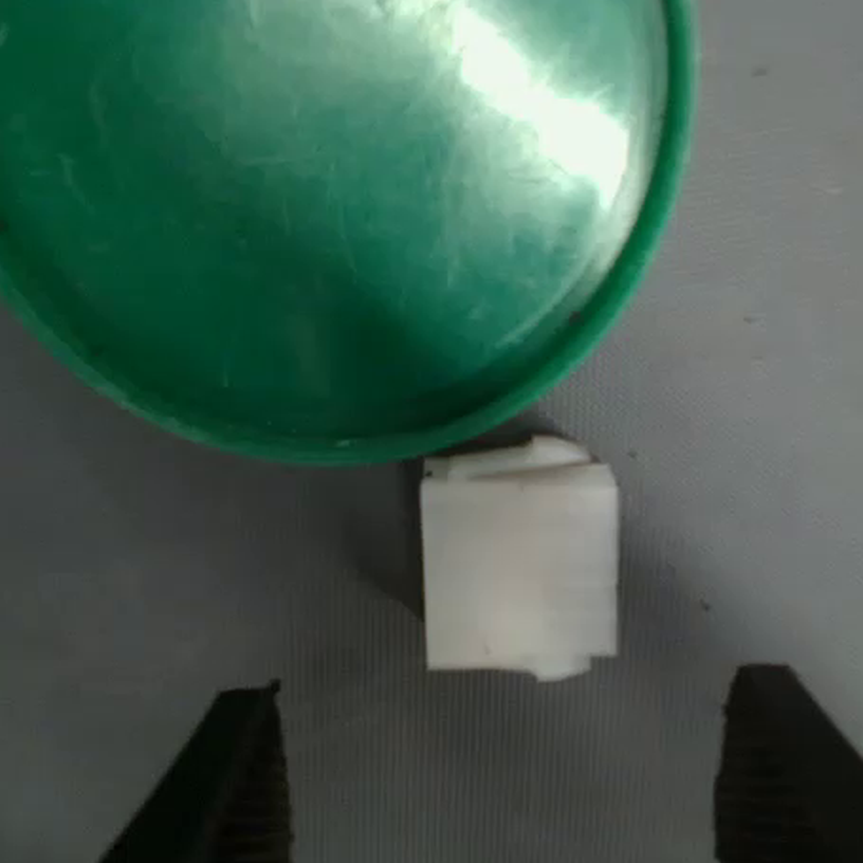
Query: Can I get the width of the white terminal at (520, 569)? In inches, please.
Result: 1.0
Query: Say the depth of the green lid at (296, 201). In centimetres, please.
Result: 14.1
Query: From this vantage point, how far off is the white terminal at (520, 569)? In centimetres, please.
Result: 14.5
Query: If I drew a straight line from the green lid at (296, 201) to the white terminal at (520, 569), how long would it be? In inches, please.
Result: 2.1
